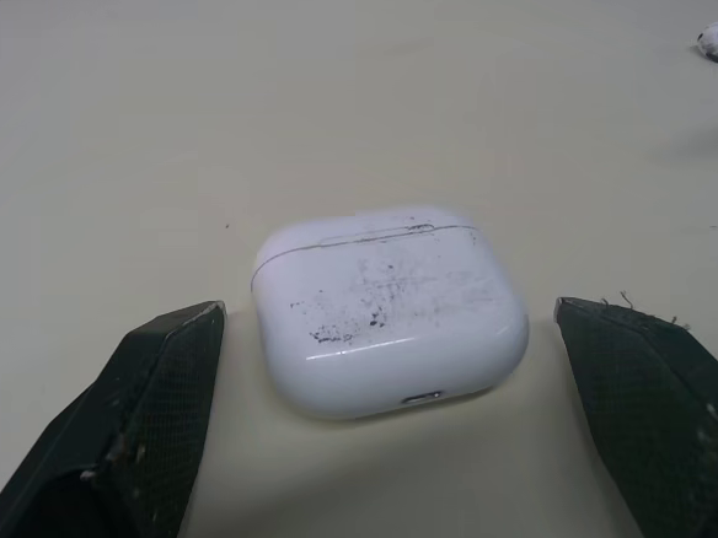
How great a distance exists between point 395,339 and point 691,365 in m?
0.044

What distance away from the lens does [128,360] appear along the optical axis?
0.219ft

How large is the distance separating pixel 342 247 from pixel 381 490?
0.152ft

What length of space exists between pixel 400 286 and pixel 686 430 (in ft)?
0.160

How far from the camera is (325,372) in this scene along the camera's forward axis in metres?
0.080

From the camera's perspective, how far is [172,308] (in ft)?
0.354

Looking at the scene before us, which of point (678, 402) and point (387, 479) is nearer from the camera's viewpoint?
point (678, 402)

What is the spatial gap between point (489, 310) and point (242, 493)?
0.056 metres

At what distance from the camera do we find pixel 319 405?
0.082m

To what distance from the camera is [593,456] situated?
0.290 ft

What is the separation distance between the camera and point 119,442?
0.187 feet

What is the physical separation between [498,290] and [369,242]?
27mm

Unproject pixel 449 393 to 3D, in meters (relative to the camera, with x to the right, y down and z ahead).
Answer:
(0.017, 0.023, 0.088)

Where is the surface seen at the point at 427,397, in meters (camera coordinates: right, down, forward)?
(0.013, 0.024, 0.087)

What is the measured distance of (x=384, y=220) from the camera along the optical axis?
0.102 m

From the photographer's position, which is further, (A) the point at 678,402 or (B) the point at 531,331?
(B) the point at 531,331

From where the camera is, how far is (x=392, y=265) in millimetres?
93

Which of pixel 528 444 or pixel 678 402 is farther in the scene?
pixel 528 444

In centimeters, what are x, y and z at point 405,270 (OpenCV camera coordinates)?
(0.9, 0.1, 9.2)

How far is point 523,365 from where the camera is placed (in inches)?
4.03
